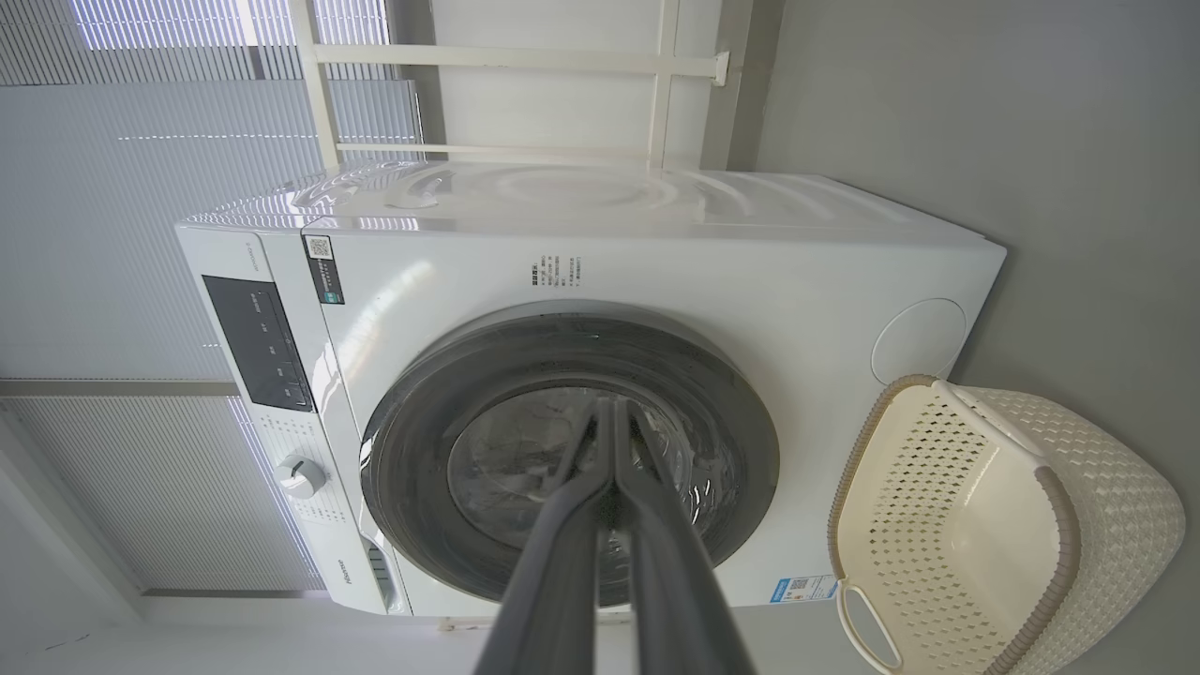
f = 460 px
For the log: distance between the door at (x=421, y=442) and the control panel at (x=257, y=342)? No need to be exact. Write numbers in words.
Eight inches.
